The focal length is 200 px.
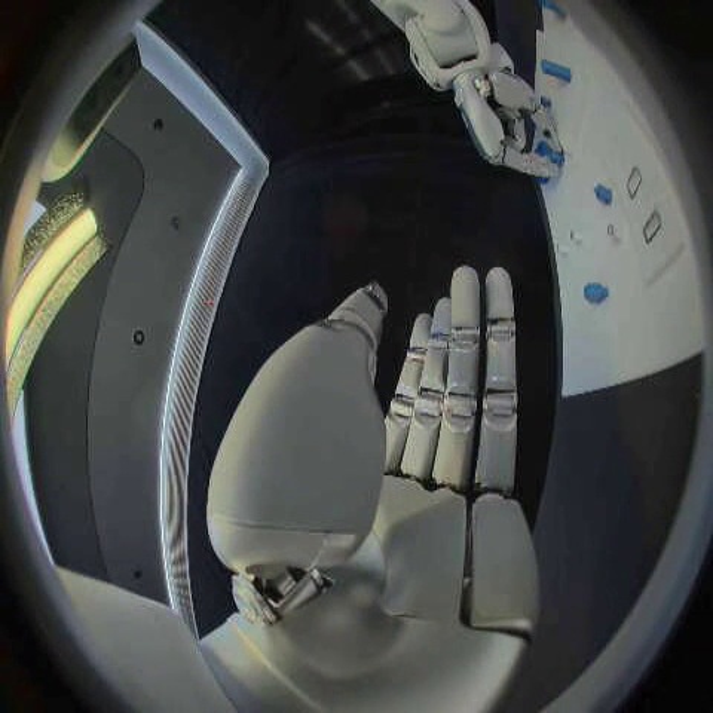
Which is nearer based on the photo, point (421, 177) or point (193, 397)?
point (421, 177)

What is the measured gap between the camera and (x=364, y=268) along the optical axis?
0.77 metres

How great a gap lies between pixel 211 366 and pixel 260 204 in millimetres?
989

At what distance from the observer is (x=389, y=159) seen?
82.7 centimetres

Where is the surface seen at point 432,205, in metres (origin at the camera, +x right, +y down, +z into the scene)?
(0.298, -0.493, 0.696)

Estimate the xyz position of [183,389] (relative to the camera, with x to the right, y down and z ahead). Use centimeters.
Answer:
(-116.0, 17.0, 102.6)

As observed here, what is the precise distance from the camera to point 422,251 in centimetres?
68.5

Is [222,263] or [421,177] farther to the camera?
[222,263]

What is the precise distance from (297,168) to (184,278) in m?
0.96

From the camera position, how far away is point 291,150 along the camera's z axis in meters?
1.23

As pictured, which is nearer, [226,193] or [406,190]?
[406,190]

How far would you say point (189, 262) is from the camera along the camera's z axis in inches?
39.49

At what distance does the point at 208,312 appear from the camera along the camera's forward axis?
1130 mm

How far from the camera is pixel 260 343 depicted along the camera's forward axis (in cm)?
92.3

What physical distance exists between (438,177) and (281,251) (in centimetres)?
83.9

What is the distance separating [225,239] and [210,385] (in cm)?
82.5

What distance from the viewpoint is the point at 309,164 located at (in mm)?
1091

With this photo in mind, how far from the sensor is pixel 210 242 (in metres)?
1.10

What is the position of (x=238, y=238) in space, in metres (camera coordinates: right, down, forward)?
(-0.891, -0.707, 1.234)

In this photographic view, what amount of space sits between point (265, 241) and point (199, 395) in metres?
0.92

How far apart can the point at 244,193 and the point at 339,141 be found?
80.5cm
